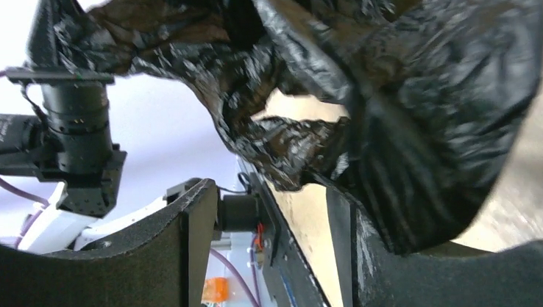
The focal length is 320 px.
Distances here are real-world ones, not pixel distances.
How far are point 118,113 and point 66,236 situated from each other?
32.6 centimetres

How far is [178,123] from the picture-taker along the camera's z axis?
746 millimetres

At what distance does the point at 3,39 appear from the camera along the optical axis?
60.1 centimetres

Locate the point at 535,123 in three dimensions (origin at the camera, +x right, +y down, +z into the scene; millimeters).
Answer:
(108, -12, 128)

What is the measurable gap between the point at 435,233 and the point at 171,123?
723 mm

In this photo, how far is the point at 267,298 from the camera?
0.497 m

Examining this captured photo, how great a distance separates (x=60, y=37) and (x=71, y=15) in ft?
0.065

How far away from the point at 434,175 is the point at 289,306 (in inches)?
14.69

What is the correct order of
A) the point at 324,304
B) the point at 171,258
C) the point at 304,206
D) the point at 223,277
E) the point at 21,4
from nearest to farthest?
the point at 171,258
the point at 324,304
the point at 304,206
the point at 21,4
the point at 223,277

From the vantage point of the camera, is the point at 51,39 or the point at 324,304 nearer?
the point at 51,39

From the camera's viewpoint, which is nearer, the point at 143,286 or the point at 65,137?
the point at 143,286

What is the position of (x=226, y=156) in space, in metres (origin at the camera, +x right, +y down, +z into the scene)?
(-0.113, 0.007, 0.814)

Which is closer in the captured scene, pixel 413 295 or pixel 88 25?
pixel 413 295

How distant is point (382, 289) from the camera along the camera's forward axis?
0.244ft

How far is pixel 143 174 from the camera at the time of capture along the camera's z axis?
763mm

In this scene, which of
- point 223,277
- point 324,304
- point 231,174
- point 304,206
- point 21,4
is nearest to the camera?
point 324,304

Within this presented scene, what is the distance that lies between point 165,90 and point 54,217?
37.2cm

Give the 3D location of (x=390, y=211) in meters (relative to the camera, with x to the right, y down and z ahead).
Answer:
(0.030, 0.015, 0.080)

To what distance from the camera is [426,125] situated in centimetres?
7.6

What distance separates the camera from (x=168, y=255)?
8.1 centimetres

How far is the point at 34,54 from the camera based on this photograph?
0.838 feet

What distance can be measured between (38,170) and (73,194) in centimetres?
4.5

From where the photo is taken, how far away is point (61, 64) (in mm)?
268
